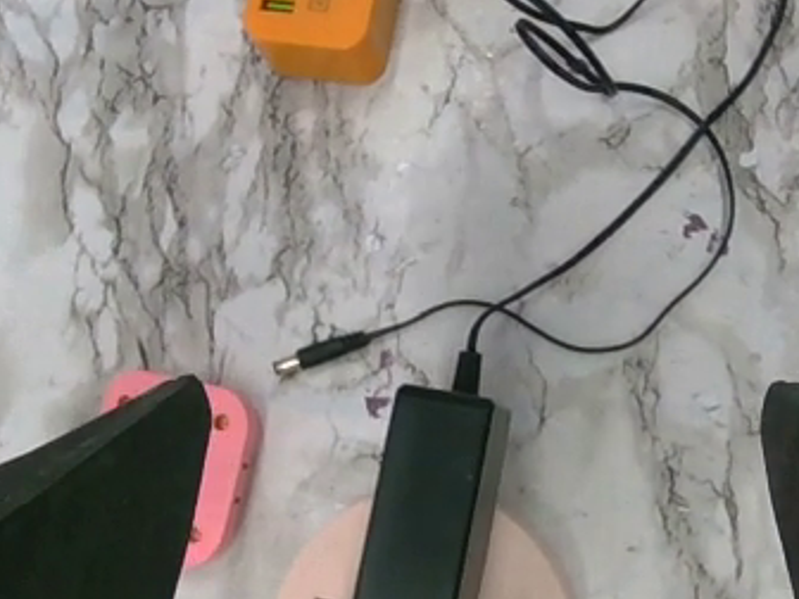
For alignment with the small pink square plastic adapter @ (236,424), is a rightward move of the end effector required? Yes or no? No
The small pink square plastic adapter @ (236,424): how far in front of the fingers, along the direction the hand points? Along where the gripper points, the separation between its tips and the small pink square plastic adapter @ (236,424) is 3.8 inches.
